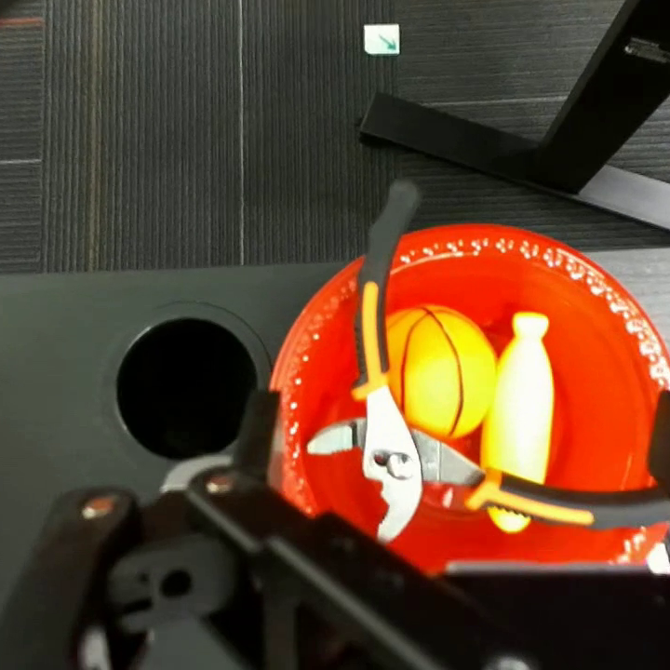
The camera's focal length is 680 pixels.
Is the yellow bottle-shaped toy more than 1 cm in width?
Yes
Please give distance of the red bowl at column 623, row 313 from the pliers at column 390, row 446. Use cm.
11.3 cm
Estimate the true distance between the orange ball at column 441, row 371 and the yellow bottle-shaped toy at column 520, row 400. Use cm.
3.9 cm
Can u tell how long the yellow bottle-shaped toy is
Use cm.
7.0 cm
